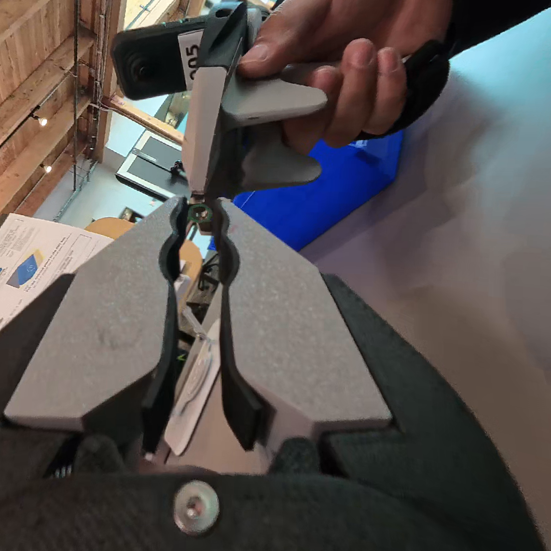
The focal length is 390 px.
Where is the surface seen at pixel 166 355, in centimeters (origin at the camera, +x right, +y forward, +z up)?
(-2.2, 7.3, -1.5)

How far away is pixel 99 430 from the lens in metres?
0.063

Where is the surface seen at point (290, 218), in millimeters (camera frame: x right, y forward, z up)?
(12, 473, 71)

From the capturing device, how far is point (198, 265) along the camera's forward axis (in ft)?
1.962

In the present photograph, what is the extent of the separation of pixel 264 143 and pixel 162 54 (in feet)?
0.347

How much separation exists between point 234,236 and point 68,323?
50mm

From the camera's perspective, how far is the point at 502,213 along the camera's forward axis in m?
0.255

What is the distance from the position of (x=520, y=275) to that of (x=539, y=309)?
23mm

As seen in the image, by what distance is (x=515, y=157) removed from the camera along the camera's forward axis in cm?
26.7

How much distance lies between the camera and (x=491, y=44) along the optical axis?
0.355m

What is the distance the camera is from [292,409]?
7.0 centimetres

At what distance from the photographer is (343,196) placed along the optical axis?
42.1cm

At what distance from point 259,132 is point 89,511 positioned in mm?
202

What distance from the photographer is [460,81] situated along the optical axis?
372mm

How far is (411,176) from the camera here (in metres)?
0.369

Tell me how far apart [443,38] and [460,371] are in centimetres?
17.8

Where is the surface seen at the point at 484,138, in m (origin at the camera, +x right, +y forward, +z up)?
(0.144, 0.304, 0.100)
